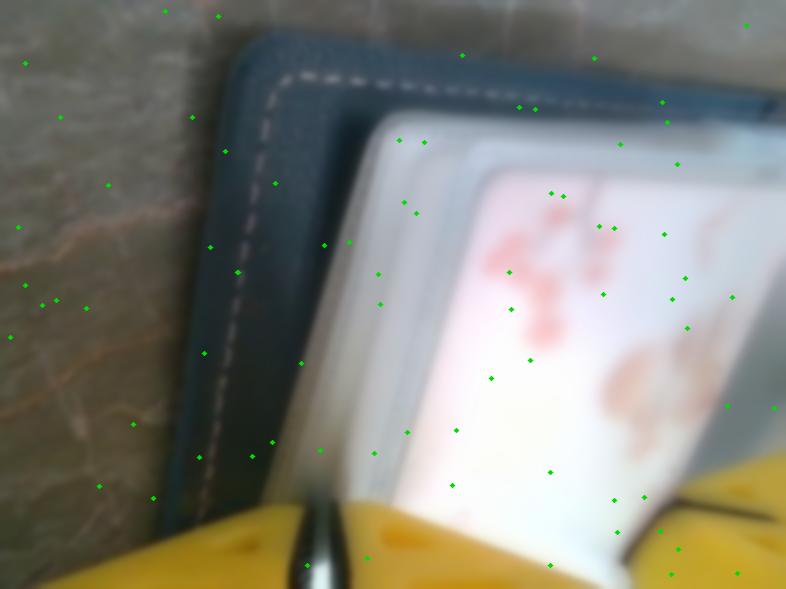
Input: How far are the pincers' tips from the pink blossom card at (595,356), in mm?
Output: It measures 45 mm.
